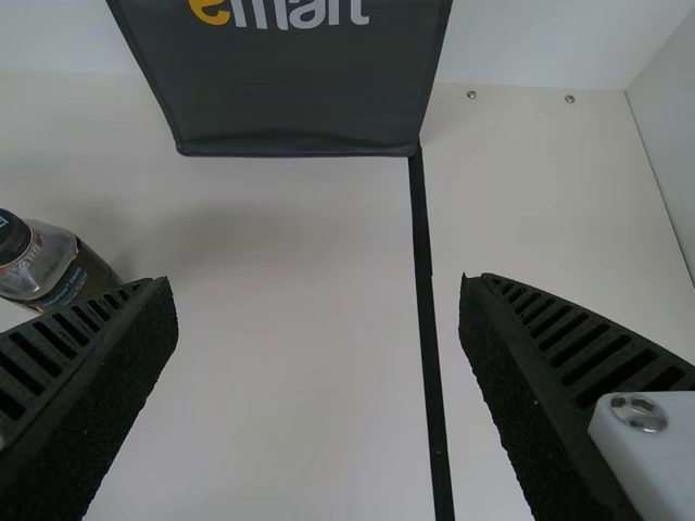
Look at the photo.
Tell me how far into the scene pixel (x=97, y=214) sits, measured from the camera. 48.5 cm
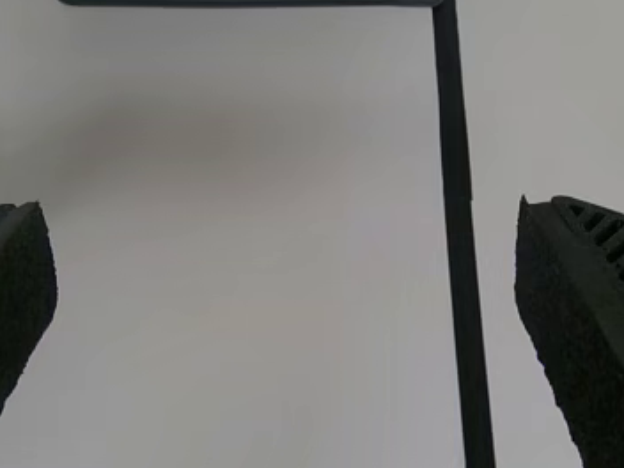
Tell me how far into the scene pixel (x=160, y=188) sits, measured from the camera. 46.8 cm
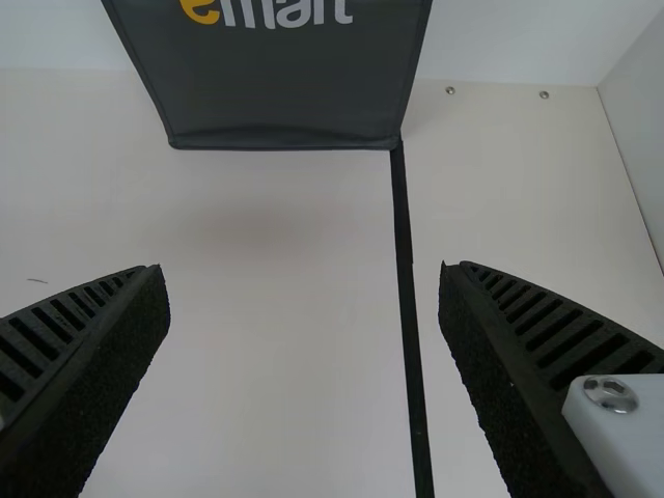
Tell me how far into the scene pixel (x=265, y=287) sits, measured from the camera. 45.2 cm
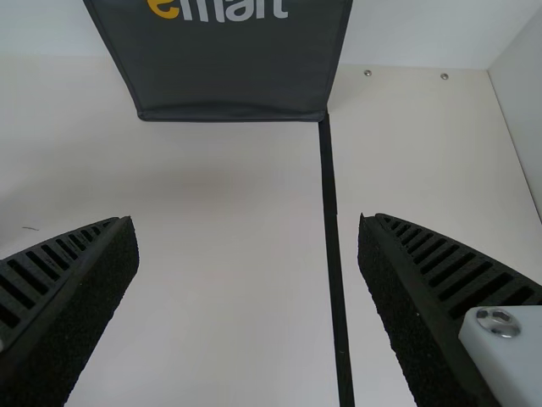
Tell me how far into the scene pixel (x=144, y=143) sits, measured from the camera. 50.6 cm
